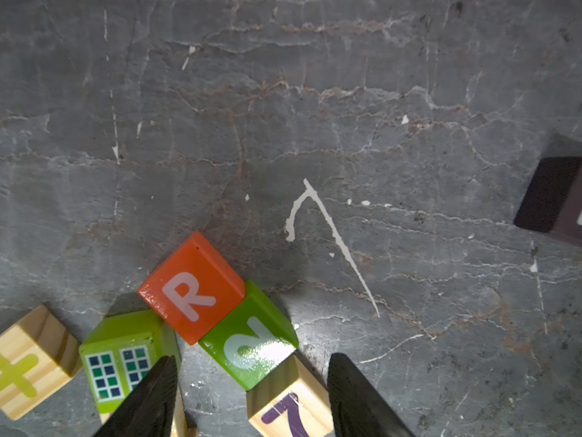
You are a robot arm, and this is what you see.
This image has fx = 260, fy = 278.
How far ahead of the fingertips, along the approach axis, is the green cube @ x=132, y=339 (mm)?
About 6 mm
If you want to line up with the orange block @ x=194, y=288, is it a left or a right move?
Left
Should the end effector go left or right so it's aligned with the green cube @ x=132, y=339?
Left
How far in front of the end effector tip, along its axis, is the orange block @ x=194, y=288 (mm)?
About 15 mm
